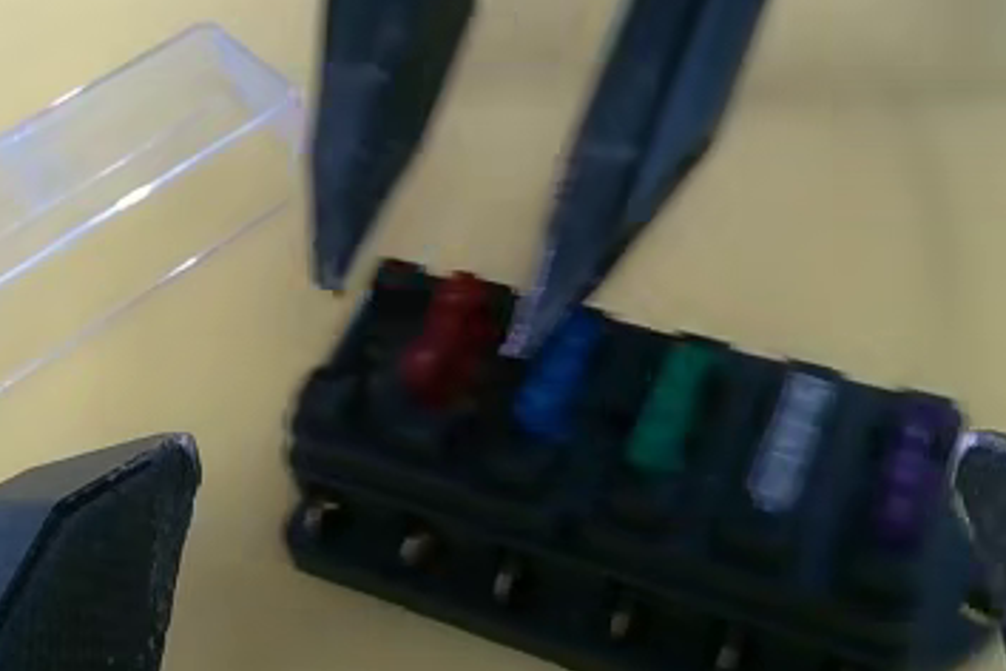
To grasp the red fuse near 441,365, what opening width is needed? Round it. -> approximately 1 cm
how far the green fuse near 660,430 from the red fuse near 441,365
Round it. -> approximately 3 cm
How long is it, the red fuse near 441,365? Round it. -> approximately 2 cm
Find the depth of the black fuse box. Round it. -> approximately 16 cm
